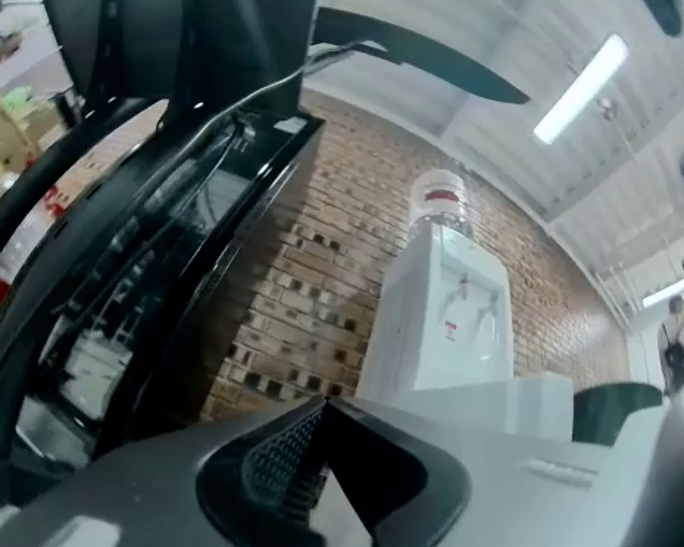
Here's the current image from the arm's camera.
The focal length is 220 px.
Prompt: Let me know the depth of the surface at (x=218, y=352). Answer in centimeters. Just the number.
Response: 47.2

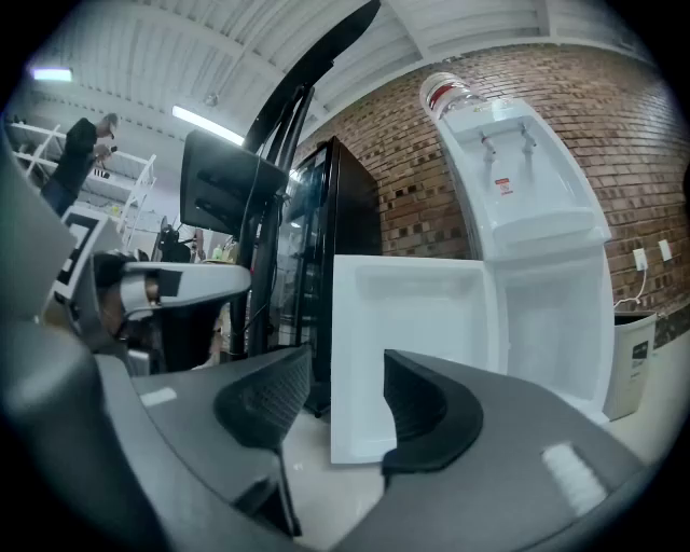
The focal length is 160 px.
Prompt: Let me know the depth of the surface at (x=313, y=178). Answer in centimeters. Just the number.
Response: 59.1

